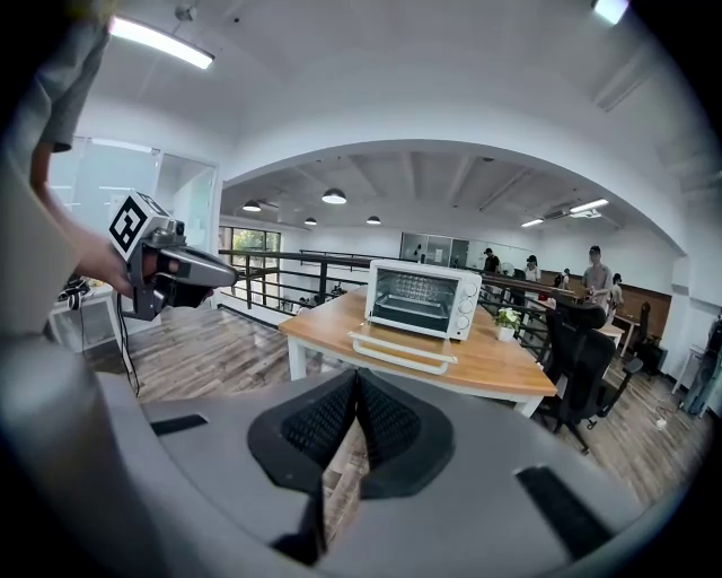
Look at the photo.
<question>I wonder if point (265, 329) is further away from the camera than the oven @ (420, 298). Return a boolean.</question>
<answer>true</answer>
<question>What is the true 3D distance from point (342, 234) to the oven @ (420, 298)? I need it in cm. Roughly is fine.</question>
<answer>552</answer>
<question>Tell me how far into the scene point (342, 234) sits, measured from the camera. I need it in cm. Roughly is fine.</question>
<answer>595</answer>
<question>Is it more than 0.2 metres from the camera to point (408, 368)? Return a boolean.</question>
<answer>true</answer>
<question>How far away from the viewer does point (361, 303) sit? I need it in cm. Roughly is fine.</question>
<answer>102</answer>
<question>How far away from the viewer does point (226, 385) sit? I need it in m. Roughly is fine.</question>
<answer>1.03</answer>
